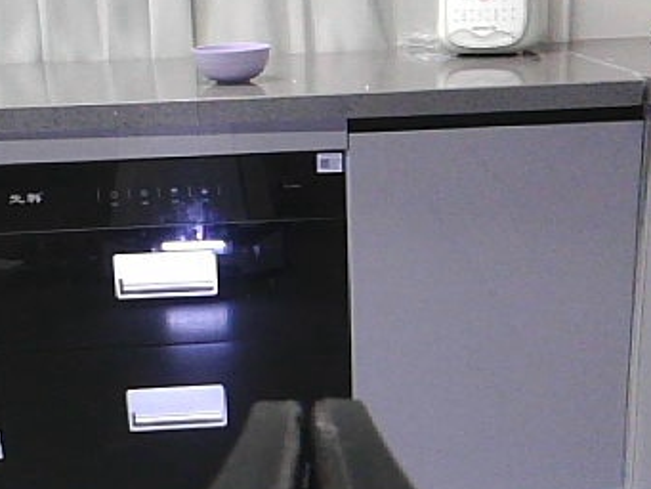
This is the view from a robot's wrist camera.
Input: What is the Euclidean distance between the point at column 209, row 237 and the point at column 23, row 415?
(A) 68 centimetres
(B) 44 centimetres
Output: (B) 44 centimetres
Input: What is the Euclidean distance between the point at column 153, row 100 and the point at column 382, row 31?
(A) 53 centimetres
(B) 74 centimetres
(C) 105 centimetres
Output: (B) 74 centimetres
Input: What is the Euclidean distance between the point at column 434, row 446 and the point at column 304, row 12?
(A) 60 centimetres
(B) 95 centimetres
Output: (B) 95 centimetres
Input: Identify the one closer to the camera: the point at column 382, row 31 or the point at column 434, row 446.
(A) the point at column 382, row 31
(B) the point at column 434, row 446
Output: (B) the point at column 434, row 446
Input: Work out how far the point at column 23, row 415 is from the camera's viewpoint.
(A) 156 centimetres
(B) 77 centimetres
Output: (A) 156 centimetres
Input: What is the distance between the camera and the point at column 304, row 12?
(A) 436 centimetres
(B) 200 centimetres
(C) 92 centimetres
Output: (B) 200 centimetres
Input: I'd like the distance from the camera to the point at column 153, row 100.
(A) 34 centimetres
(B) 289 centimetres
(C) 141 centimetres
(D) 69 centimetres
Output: (C) 141 centimetres
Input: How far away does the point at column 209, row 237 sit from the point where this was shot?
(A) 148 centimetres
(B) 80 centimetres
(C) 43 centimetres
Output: (A) 148 centimetres
